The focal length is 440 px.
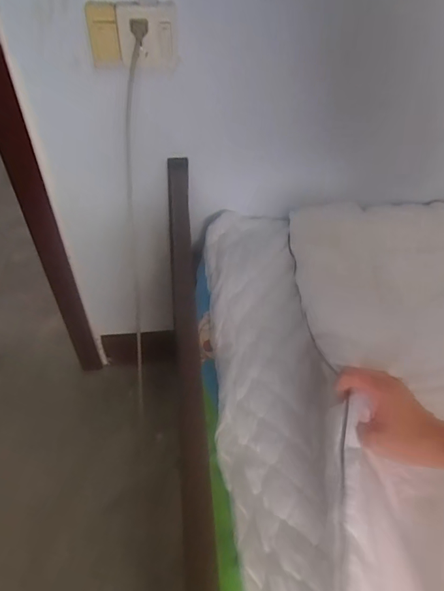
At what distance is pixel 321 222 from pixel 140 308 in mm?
622

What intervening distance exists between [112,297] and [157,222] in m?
0.252

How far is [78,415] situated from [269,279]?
32.59 inches

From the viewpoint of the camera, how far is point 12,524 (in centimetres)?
116.3

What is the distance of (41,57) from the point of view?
0.696 metres

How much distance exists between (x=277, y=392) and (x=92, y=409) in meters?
0.829

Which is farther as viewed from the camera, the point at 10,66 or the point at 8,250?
the point at 8,250

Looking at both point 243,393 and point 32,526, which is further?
point 32,526

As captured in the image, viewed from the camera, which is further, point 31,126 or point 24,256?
point 24,256

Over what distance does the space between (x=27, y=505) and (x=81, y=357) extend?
0.430 meters

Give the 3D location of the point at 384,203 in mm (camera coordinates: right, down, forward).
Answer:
(402, -228, 1081)

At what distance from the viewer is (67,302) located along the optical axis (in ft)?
3.795

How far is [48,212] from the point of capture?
917 millimetres

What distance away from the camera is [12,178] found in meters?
0.854

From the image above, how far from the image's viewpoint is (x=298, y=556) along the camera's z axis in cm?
56.8

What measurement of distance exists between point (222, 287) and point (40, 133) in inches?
17.05

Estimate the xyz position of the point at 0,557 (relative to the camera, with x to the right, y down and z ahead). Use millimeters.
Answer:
(-558, 661, 1106)

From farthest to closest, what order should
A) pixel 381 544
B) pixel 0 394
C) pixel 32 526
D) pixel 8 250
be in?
pixel 8 250 → pixel 0 394 → pixel 32 526 → pixel 381 544

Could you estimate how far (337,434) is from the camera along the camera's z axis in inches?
17.54

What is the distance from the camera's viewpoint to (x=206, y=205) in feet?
3.646

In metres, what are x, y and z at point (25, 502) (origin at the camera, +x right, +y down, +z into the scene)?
(-0.539, 0.569, 1.204)

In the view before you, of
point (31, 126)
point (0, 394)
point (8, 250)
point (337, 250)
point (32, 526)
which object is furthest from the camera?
point (8, 250)

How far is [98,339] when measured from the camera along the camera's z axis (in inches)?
50.38
